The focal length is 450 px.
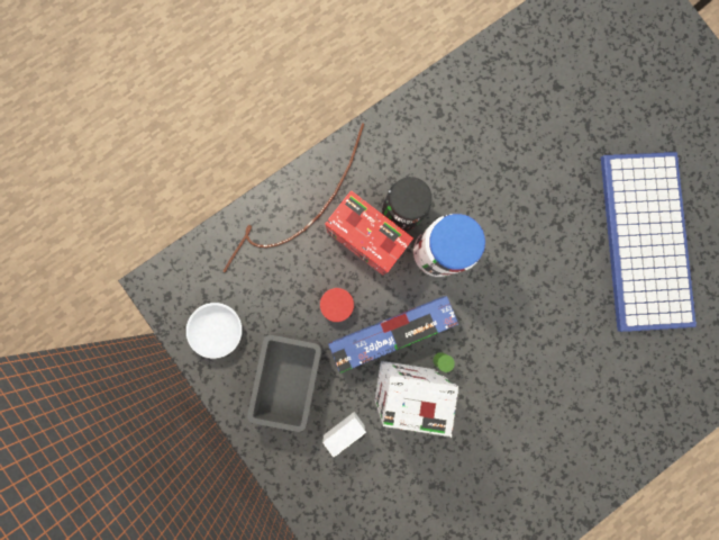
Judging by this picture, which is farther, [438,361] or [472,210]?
[472,210]

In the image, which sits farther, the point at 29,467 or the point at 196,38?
the point at 196,38

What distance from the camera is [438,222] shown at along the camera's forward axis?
2.057 feet

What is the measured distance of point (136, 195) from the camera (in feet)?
4.698

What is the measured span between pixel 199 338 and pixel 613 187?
2.419 feet

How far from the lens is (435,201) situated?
0.766 metres

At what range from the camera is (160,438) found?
1005 millimetres

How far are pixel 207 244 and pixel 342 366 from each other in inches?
11.82

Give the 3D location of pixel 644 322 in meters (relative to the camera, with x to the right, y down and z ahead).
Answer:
(0.475, 0.087, 0.747)

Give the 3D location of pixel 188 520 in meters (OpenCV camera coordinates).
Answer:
(-0.346, 0.505, 0.906)

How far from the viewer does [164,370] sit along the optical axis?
1240 millimetres

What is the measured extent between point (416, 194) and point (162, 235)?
3.429ft

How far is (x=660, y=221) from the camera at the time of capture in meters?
0.764

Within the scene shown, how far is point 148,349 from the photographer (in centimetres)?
123.7

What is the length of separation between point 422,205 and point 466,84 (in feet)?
0.909

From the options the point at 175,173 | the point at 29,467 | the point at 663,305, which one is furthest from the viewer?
the point at 175,173

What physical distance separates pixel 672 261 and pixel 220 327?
2.503 ft

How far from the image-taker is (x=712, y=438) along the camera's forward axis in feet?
4.738

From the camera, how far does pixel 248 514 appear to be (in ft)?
3.755

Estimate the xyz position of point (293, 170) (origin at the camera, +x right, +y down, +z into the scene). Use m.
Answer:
(-0.112, -0.169, 0.761)

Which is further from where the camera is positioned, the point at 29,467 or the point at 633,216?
the point at 633,216

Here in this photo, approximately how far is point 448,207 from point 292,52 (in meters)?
1.017

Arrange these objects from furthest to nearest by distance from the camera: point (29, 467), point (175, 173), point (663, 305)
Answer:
point (175, 173), point (663, 305), point (29, 467)
